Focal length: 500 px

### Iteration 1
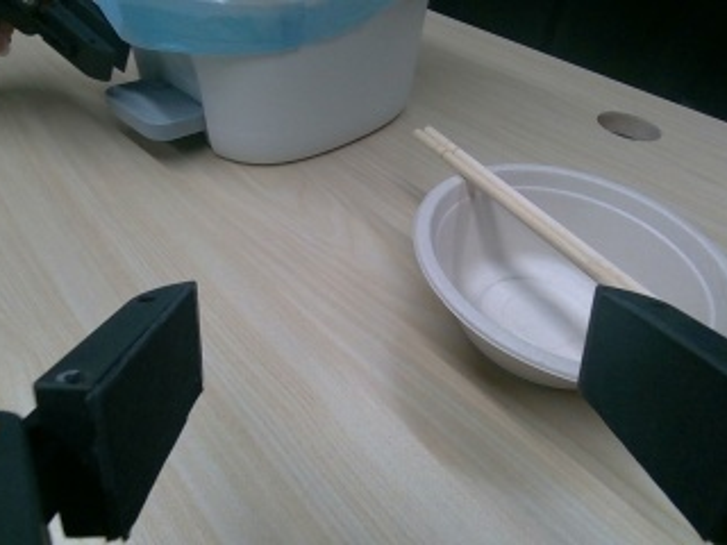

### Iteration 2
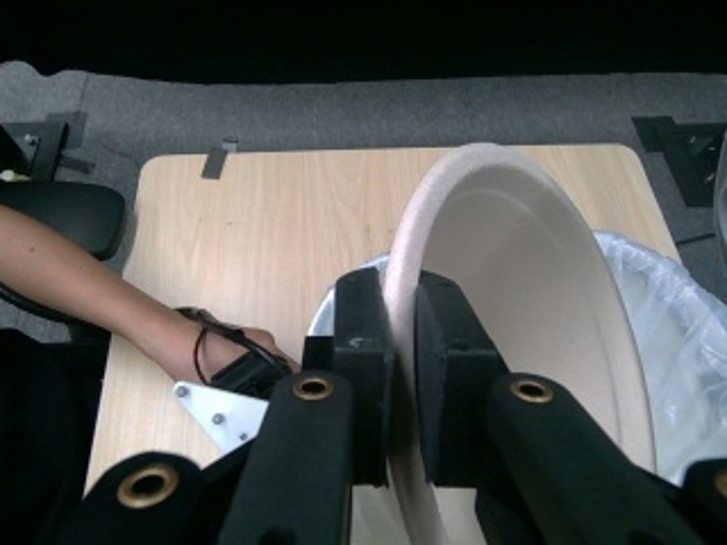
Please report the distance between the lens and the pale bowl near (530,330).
206 millimeters
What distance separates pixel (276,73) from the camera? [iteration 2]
1306 millimeters
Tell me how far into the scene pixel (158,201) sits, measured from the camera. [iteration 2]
547 millimeters
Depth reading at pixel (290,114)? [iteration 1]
287 millimeters
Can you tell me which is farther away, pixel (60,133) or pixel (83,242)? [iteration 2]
pixel (60,133)
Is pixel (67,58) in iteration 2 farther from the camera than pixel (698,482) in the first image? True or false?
true
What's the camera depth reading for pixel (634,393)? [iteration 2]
197 millimeters
